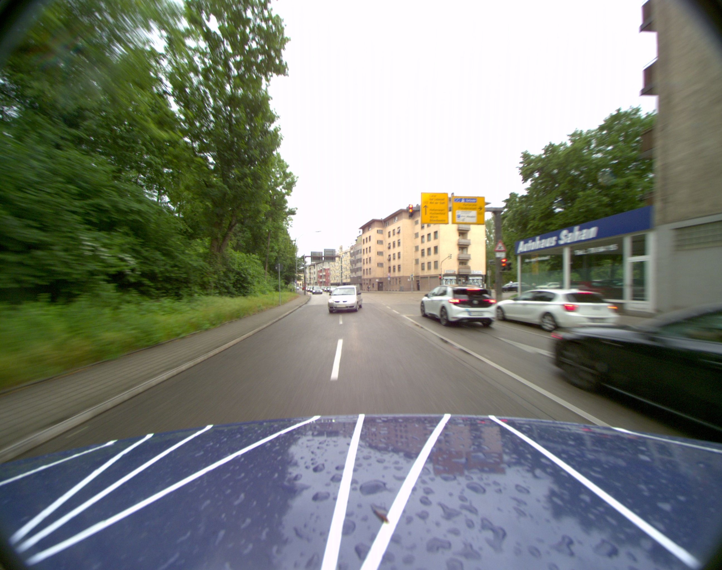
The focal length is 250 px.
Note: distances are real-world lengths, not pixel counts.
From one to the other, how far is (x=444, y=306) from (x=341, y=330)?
3919mm

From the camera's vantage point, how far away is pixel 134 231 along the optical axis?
38.8 feet

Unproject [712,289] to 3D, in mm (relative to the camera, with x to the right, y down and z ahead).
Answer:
(11500, 37, 8318)

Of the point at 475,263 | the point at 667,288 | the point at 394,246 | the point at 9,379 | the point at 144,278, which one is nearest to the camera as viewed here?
the point at 9,379

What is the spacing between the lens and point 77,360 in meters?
4.55

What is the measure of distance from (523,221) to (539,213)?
5.68 ft

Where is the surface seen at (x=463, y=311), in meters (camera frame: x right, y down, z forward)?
(3.45, 0.80, 8.62)

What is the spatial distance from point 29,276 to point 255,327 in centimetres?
578

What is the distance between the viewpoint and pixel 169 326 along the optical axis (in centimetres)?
731

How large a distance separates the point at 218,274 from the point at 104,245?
26.8 feet

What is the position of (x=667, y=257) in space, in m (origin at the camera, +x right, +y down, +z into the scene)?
(11.42, -1.12, 9.48)

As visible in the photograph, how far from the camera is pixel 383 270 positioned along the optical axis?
6420cm

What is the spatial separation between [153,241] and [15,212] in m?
5.33

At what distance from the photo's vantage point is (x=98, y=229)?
30.3 feet

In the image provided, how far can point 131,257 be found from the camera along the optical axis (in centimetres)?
1011

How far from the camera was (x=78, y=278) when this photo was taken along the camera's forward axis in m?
7.20

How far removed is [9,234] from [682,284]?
67.9 ft

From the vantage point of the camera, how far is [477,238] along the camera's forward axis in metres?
50.4

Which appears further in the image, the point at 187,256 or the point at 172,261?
the point at 187,256

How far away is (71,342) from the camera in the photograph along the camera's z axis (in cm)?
488

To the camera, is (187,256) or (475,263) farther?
(475,263)

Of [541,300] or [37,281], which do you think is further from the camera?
[541,300]

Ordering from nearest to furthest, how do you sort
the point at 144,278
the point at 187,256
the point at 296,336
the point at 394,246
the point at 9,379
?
1. the point at 9,379
2. the point at 296,336
3. the point at 144,278
4. the point at 187,256
5. the point at 394,246
